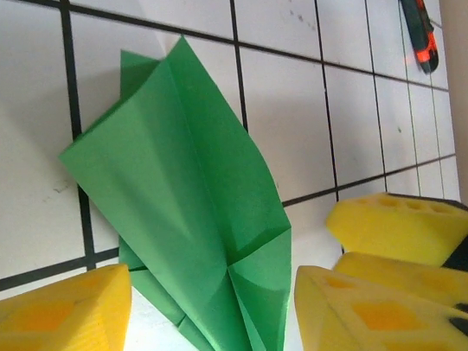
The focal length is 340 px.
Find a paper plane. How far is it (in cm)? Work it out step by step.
Location: (191, 207)
Endpoints: (120, 254), (268, 168)
Size in the image = √((268 - 120)² + (254 - 168)²) = 171 px
Actual size ≈ 7.3 cm
Depth = focal length · actual size / size in the image = 340 · 7.3 / 171 = 14.5 cm
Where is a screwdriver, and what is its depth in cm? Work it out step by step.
Location: (413, 9)
Endpoints: (403, 12), (425, 6)
Size in the image = √((425 - 403)² + (12 - 6)²) = 23 px
Actual size ≈ 2.7 cm
Depth = focal length · actual size / size in the image = 340 · 2.7 / 23 = 39.9 cm
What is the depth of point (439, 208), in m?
0.169
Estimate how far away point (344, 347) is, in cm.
6.3
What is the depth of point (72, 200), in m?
0.131
